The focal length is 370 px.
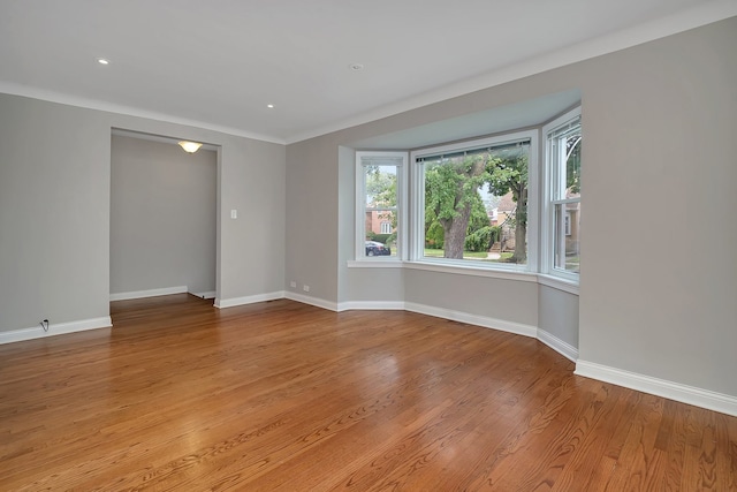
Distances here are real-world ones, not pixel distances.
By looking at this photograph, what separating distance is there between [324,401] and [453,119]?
2.94 meters

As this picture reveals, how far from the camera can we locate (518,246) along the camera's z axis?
171 inches

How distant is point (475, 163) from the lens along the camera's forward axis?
4707mm

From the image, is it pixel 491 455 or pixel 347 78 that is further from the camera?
pixel 347 78

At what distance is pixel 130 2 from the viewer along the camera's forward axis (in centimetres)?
231

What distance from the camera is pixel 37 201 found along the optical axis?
3.90 meters

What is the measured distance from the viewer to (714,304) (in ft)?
7.89

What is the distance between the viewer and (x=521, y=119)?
3.79 meters

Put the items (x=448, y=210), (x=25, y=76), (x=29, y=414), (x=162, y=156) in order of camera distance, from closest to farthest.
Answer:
(x=29, y=414) < (x=25, y=76) < (x=448, y=210) < (x=162, y=156)

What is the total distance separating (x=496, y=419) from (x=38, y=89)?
518cm

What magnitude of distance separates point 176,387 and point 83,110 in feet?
11.2

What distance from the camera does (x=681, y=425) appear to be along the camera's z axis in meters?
2.24

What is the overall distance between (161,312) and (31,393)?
101 inches

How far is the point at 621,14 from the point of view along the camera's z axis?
2.45 metres

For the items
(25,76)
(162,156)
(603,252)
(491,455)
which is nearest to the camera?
(491,455)

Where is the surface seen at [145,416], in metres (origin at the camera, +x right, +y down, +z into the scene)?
(-1.41, 1.08, 2.34)

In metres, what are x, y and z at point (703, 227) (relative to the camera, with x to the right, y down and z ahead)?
(2.21, -0.12, 2.44)

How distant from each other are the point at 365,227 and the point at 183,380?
323 cm

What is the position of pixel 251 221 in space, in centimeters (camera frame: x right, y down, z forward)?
(-180, -37, 569)

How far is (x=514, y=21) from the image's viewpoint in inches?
99.4

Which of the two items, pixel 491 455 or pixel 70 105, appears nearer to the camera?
pixel 491 455

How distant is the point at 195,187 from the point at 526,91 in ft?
18.7

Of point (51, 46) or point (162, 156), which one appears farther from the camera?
point (162, 156)
